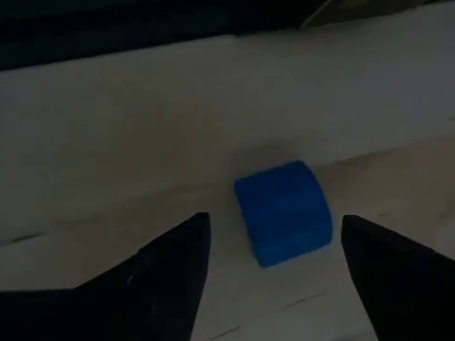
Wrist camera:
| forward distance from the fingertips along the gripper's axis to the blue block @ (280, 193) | 1.5 cm. |
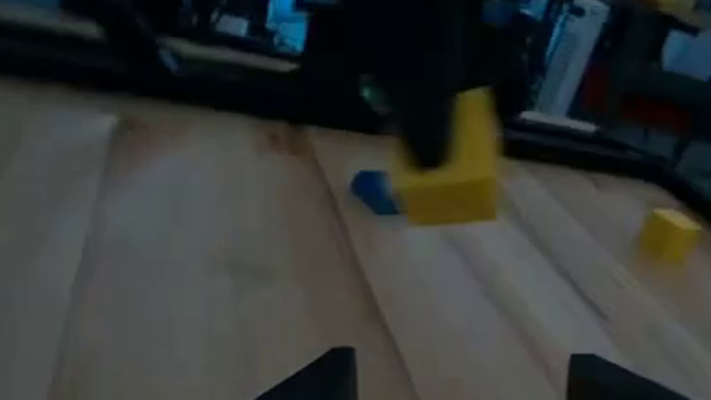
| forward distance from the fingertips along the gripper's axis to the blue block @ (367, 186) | 30.7 cm. |
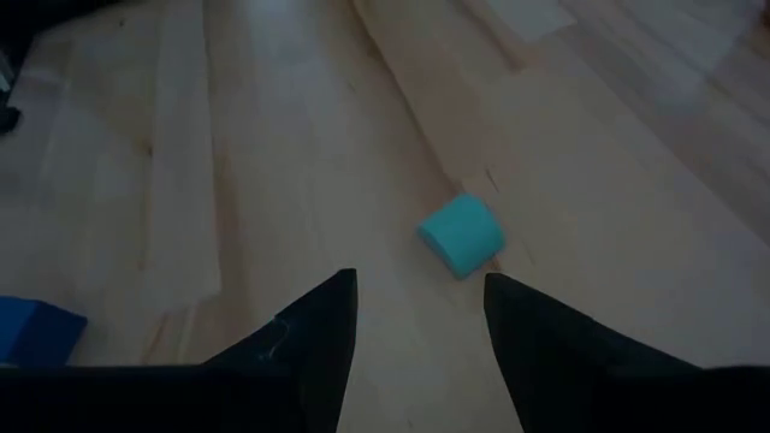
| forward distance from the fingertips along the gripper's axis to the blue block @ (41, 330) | 6.8 cm. |
